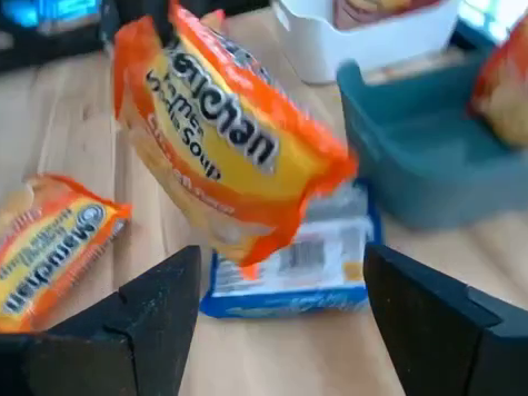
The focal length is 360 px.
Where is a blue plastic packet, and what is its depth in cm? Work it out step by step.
Pixel: (308, 280)
Endpoints: (211, 316), (381, 231)
Span in the image = sqrt((381 - 211)**2 + (316 - 231)**2) = 190 px
Actual span ~ 12.5 cm
Depth = focal length * actual span / span in the image = 360 * 12.5 / 190 = 23.7 cm
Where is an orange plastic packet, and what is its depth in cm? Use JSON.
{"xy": [29, 251], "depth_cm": 27.3}
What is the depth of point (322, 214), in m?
0.254
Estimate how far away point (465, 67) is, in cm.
32.0
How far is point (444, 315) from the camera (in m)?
0.067
